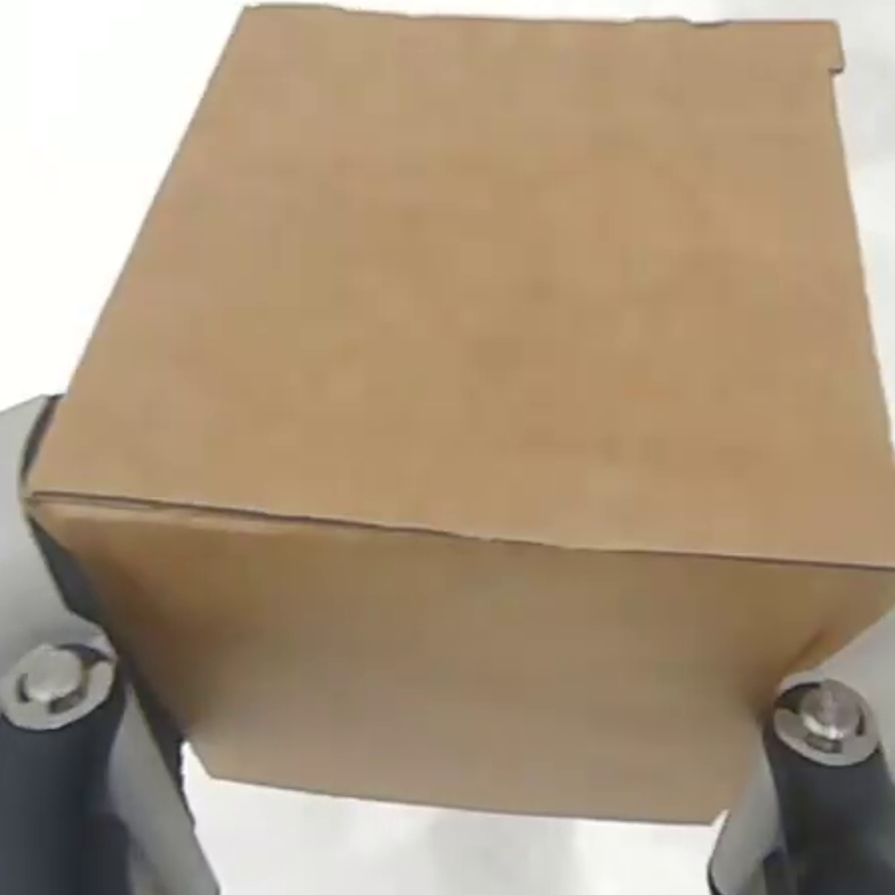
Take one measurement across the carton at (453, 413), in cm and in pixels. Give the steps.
True size: about 7.5 cm
Opposite edges: (59, 402), (890, 427)
Apparent size = sqrt((890 - 59)^2 + (427 - 402)^2) = 831 px
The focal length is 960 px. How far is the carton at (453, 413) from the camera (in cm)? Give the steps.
Distance from the camera = focal length * true size / apparent size = 960 * 7.5 / 831 = 8.7 cm
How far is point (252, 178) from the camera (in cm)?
10.6
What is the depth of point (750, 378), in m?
0.088
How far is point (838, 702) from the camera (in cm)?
8.7
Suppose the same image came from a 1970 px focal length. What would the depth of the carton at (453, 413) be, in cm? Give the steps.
Distance from the camera = focal length * true size / apparent size = 1970 * 7.5 / 831 = 17.8 cm
